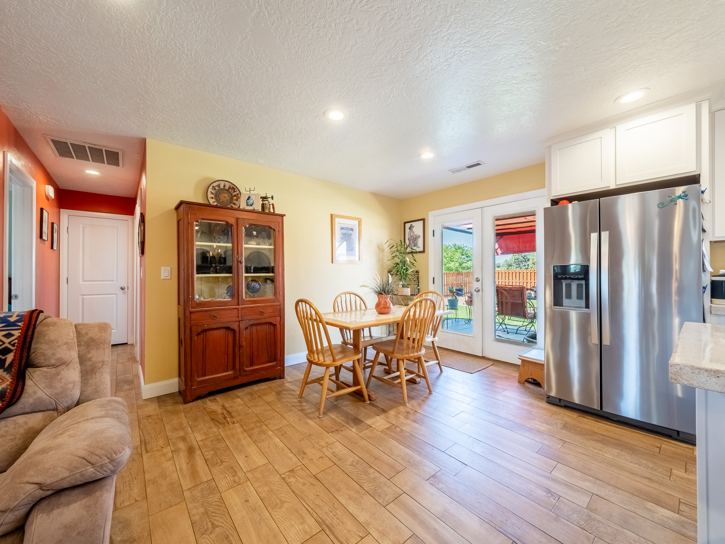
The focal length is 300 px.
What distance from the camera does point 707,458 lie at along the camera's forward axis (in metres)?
0.83

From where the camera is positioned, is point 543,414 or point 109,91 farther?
point 543,414

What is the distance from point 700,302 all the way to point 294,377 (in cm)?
344

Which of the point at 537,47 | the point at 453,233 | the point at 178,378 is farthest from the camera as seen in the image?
the point at 453,233

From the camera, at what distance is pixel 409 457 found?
1869mm

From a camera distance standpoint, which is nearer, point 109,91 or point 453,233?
point 109,91

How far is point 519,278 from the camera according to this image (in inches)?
147

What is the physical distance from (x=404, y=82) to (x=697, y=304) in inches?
97.1

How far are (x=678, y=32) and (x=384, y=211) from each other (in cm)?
358

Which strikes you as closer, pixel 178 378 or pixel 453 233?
pixel 178 378

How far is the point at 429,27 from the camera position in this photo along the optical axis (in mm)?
1570

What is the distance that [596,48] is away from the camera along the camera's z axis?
1728 millimetres

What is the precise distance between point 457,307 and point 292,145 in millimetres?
3120

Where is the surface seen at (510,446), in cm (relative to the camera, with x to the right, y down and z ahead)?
(99, 117, 199)

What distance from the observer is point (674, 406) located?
208 cm

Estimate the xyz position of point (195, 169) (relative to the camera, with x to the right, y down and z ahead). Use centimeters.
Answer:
(-175, -107, 306)

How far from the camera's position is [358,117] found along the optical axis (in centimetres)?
248

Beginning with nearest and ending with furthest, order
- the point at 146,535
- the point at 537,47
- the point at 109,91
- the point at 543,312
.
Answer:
1. the point at 146,535
2. the point at 537,47
3. the point at 109,91
4. the point at 543,312

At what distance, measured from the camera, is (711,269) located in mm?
2345

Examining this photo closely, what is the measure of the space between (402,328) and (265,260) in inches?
65.7

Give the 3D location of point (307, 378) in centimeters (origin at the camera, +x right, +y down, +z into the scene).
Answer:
(-52, 101, 279)

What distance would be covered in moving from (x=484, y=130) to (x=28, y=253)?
453 centimetres

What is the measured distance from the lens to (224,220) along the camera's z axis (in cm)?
293
